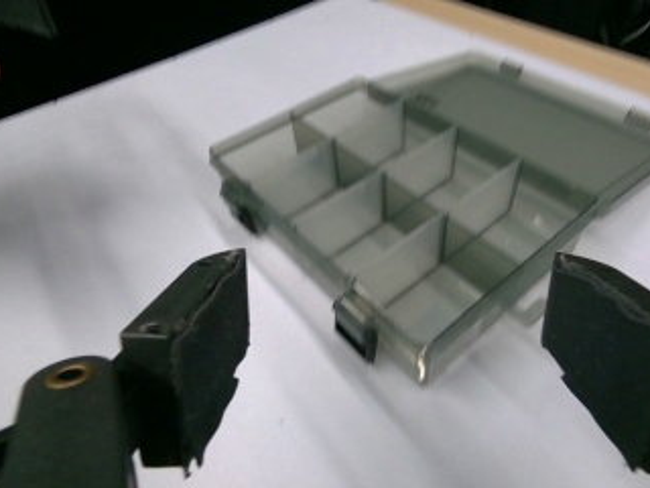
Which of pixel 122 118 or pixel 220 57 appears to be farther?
pixel 220 57

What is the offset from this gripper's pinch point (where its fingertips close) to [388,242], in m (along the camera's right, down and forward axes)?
(0.023, -0.009, 0.154)

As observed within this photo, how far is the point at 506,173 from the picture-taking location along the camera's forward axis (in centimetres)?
24.0

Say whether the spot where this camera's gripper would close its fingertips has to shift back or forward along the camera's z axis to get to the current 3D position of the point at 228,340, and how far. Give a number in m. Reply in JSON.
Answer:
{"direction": "back", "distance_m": 0.027}

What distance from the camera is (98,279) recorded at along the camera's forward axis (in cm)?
28.1

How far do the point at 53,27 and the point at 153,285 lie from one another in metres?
0.144

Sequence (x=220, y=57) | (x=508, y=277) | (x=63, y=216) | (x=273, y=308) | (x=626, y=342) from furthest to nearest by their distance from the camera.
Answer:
(x=220, y=57) → (x=63, y=216) → (x=273, y=308) → (x=508, y=277) → (x=626, y=342)

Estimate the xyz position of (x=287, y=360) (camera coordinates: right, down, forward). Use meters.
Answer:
(-0.019, 0.059, 0.224)

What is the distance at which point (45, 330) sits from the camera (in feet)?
0.854

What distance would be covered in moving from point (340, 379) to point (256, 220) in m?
0.109

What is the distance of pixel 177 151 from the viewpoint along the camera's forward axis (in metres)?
0.366

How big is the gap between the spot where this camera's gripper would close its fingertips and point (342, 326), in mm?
111

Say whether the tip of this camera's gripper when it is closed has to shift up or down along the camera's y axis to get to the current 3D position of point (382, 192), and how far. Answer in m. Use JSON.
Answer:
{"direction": "up", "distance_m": 0.039}

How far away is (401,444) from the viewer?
18.9 cm

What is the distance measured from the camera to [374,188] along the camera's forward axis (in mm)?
254

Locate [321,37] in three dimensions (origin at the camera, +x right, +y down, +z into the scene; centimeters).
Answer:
(-0.3, -22.4, 47.8)

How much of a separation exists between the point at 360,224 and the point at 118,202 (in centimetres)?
18.5

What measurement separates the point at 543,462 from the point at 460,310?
0.257ft

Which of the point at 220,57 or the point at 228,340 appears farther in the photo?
the point at 220,57

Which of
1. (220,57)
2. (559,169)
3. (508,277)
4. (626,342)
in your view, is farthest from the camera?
(220,57)

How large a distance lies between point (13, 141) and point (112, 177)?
137 millimetres

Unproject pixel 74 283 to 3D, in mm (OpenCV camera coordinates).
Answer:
(-155, 25, 282)

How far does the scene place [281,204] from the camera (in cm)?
28.3

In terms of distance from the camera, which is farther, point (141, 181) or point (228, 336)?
point (141, 181)

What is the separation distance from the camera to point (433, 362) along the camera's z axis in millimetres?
186

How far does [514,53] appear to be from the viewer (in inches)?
16.49

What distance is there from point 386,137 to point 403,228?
8.0 centimetres
